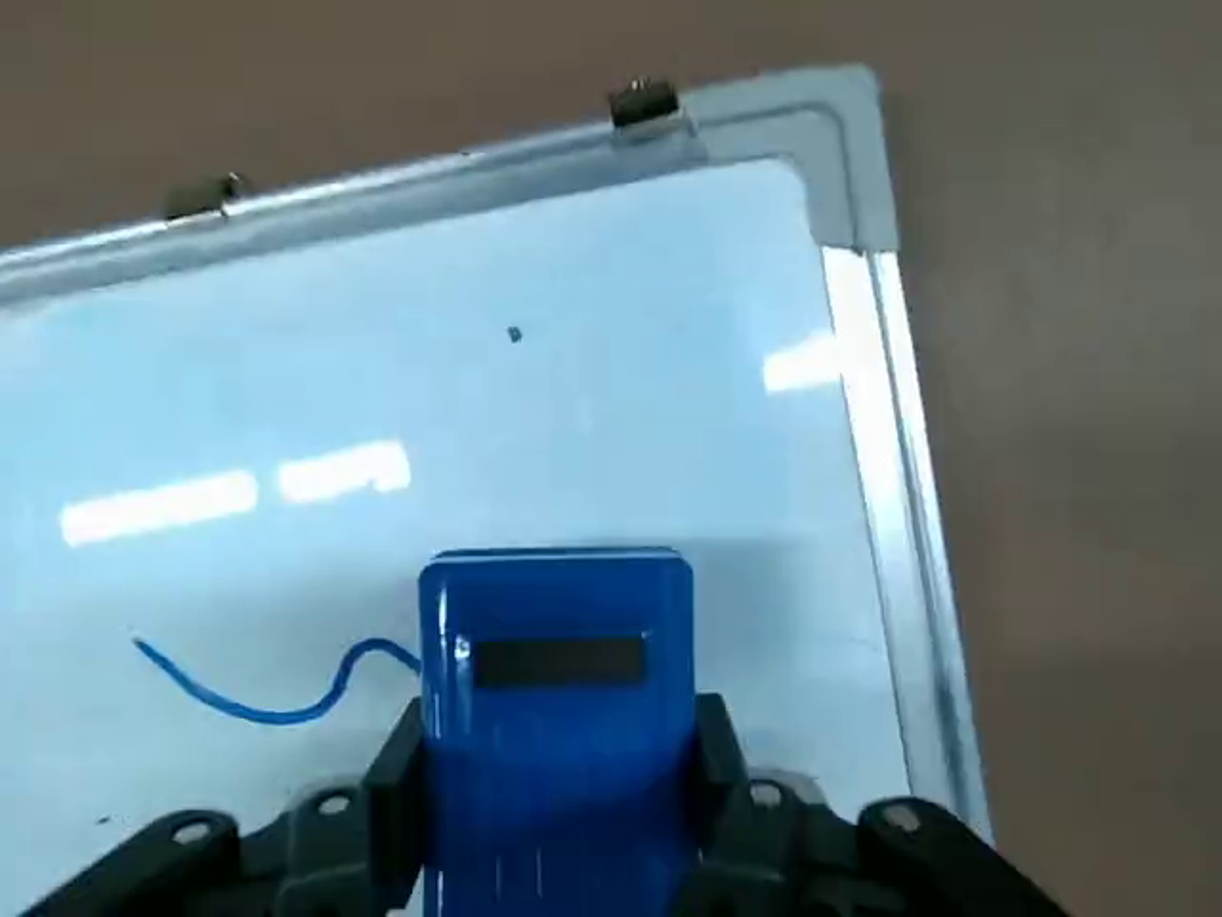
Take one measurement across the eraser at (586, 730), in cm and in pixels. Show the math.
Physical size ≈ 4.7 cm
Endpoints: (426, 734), (694, 728)
Size in the image = sqrt((694 - 426)^2 + (734 - 728)^2) = 268 px
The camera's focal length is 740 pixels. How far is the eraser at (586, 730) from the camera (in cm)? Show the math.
Distance = focal length * physical size / size in the image = 740 * 4.7 / 268 = 13.0 cm
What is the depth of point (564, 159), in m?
0.184
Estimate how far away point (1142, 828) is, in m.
0.176
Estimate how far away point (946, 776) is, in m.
0.171
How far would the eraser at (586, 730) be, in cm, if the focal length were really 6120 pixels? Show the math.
Distance = focal length * physical size / size in the image = 6120 * 4.7 / 268 = 107.3 cm
